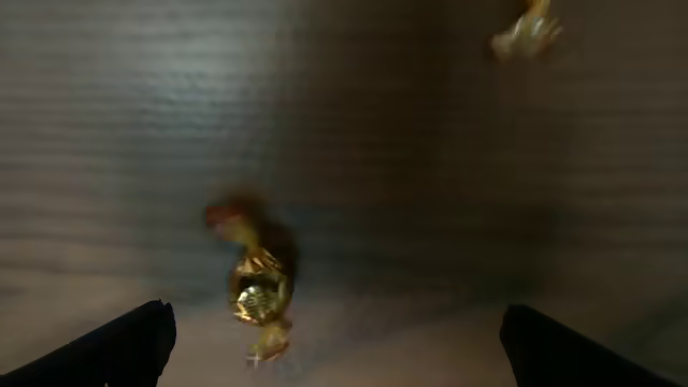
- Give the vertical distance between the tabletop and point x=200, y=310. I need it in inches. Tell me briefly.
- It's 0.0 inches up.
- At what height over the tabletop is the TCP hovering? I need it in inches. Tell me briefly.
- The drop is 0.9 inches.
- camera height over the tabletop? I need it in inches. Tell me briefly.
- The camera is at 4.2 inches.
